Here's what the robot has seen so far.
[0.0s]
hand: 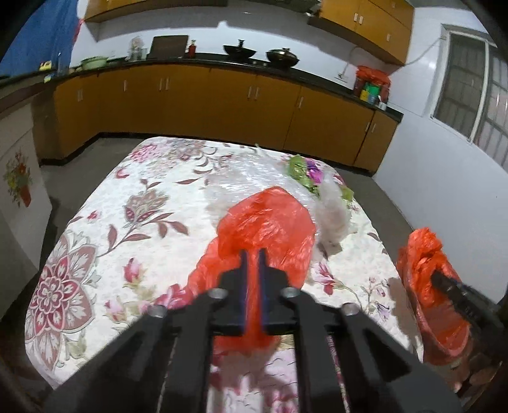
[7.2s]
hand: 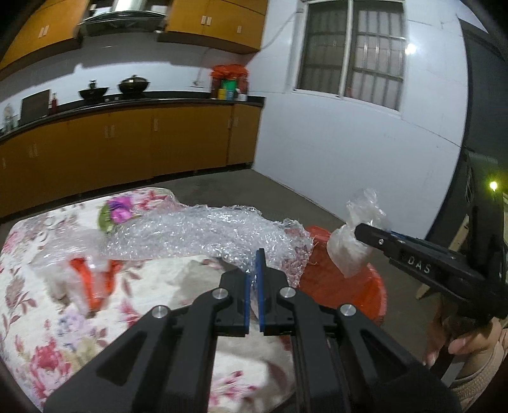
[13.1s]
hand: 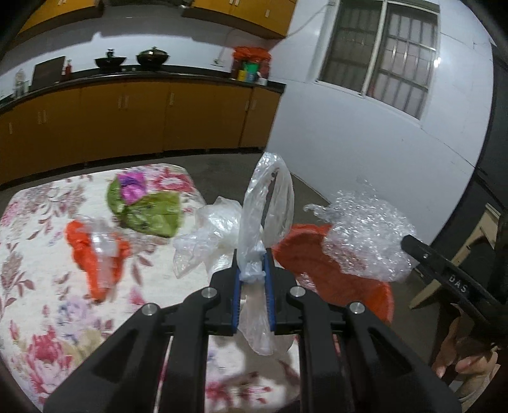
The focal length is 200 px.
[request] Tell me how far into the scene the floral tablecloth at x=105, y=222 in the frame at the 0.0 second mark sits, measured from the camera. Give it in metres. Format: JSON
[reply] {"result_m": 0.23}
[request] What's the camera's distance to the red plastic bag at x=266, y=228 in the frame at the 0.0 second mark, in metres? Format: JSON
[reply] {"result_m": 0.13}
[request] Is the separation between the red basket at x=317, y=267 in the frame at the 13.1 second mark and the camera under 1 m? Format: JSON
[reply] {"result": true}
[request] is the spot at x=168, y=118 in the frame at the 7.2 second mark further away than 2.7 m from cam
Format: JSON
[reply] {"result": false}
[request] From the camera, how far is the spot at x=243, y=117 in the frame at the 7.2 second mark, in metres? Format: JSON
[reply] {"result_m": 1.88}
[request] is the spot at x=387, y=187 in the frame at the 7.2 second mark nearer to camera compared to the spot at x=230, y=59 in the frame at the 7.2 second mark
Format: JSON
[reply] {"result": true}
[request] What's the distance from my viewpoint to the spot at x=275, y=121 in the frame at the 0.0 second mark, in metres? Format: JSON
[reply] {"result_m": 1.56}
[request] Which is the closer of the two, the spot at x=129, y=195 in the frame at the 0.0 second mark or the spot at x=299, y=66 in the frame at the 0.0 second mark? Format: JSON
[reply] {"result": "spot at x=129, y=195 in the frame at the 0.0 second mark"}
